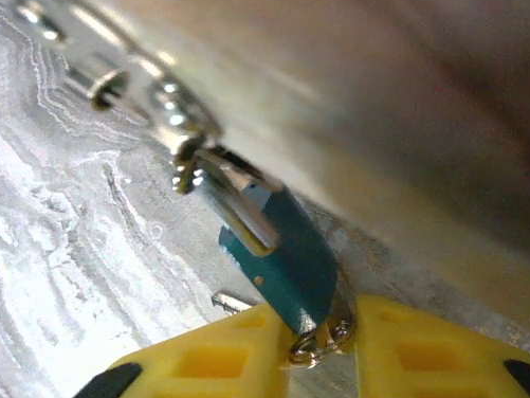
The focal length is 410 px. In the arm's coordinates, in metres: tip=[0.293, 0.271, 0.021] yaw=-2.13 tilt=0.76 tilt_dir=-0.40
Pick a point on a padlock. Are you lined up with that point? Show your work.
Padlock: at (284, 263)
Where the gripper would land, going straight down: (322, 318)
Gap right in the image ~ -0.003 m
Gap up in the image ~ 0.011 m
Image right, in the arm's axes = (cos(yaw), sin(yaw)) = (cos(-2.13), sin(-2.13)) = (-0.531, -0.848)
Image up, in the arm's axes = (-sin(yaw), cos(yaw)) = (0.848, -0.531)
Move = gap right * image right + gap up * image up = -0.003 * (-0.531, -0.848) + 0.011 * (0.848, -0.531) = (0.011, -0.003) m
Target = tip + move = (0.293, 0.271) + (0.011, -0.003) = (0.304, 0.268) m
Distance to move = sqrt(0.011**2 + (-0.003)**2) = 0.011 m
Lined up (within 0.02 m)? 0.011 < 0.02, so yes
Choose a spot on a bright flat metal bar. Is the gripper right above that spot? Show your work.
Bright flat metal bar: at (237, 204)
Where the gripper would land, going straight down: (322, 318)
Gap right in the image ~ -0.009 m
Gap up in the image ~ 0.019 m
Image right, in the arm's axes = (cos(yaw), sin(yaw)) = (cos(-2.13), sin(-2.13)) = (-0.531, -0.848)
Image up, in the arm's axes = (-sin(yaw), cos(yaw)) = (0.848, -0.531)
Move = gap right * image right + gap up * image up = -0.009 * (-0.531, -0.848) + 0.019 * (0.848, -0.531) = (0.021, -0.002) m
Target = tip + move = (0.293, 0.271) + (0.021, -0.002) = (0.314, 0.269) m
Distance to move = sqrt(0.021**2 + (-0.002)**2) = 0.021 m
Lined up (within 0.02 m)? 0.021 >= 0.02, so no
